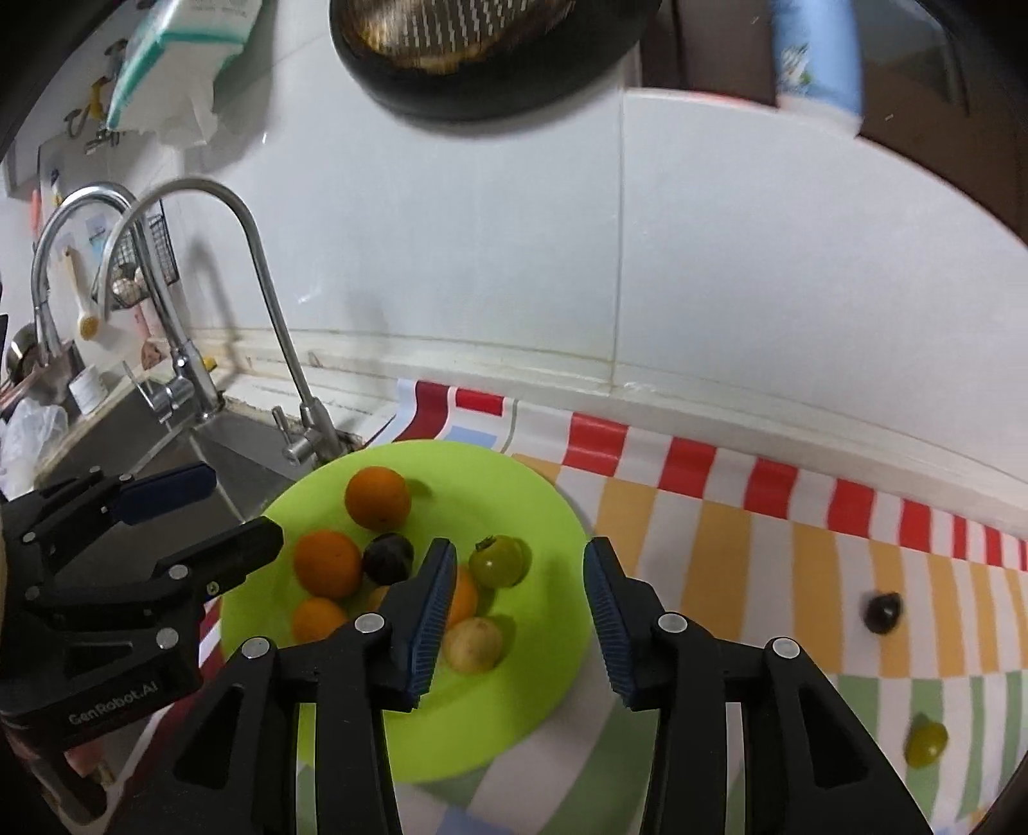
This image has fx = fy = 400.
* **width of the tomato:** 3.2 centimeters
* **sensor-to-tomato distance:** 19.2 centimeters
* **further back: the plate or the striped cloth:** the striped cloth
